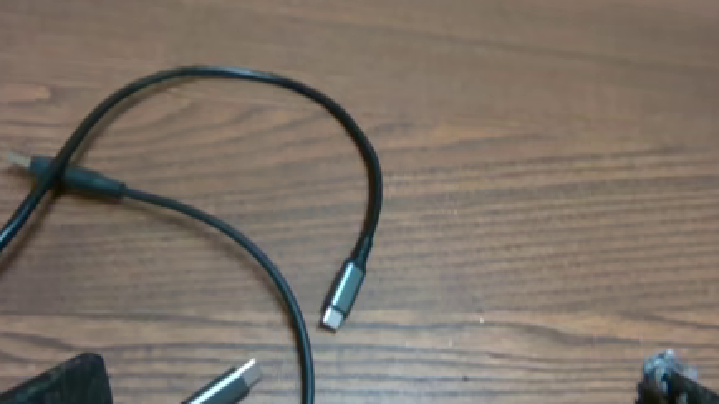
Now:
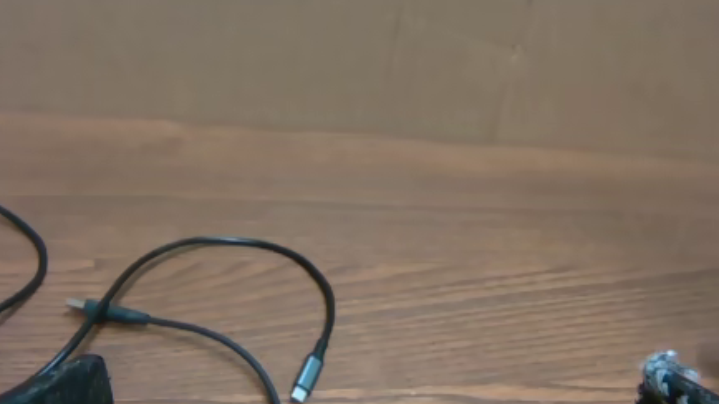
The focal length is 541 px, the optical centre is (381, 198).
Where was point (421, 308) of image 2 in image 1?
[493, 194]
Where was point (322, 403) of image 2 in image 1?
[362, 329]
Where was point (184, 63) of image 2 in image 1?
out of view
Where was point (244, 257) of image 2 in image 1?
[259, 100]
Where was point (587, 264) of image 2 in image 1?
[698, 145]
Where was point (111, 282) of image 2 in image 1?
[73, 127]
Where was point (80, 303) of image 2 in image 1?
[25, 161]
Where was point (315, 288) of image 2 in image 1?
[355, 155]
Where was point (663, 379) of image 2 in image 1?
on the gripper
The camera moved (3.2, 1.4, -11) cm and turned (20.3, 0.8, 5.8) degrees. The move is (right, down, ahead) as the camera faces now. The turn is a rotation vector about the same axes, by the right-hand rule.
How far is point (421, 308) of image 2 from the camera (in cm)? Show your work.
Match in image 1: (493, 194)
Lens distortion: small
Corrected for the turn = (493, 194) rotated by (-20.3, -0.8, -5.8) degrees = (501, 381)
Parallax in x = 501 - 421 = 80 px
Pixels from centre = 501 - 381 = 120 px
Depth = (focal length · move right - pixels from centre · move ahead) / parallax = (541 · 3.2 - 120 · (-11)) / 80 = (1731.2 - (-1320)) / 80 = 3051.2 / 80 = 38.1 cm
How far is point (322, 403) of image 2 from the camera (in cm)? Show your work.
Match in image 1: (362, 329)
Lens distortion: small
Corrected for the turn = (362, 329) rotated by (-20.3, -0.8, -5.8) degrees = (377, 563)
Parallax in y = 563 - 403 = 160 px
Pixels from centre = 563 - 198 = 365 px
Depth = (focal length · move down - pixels from centre · move ahead) / parallax = (541 · 1.4 - 365 · (-11)) / 160 = (757.4 - (-4015)) / 160 = 4772.4 / 160 = 29.8 cm
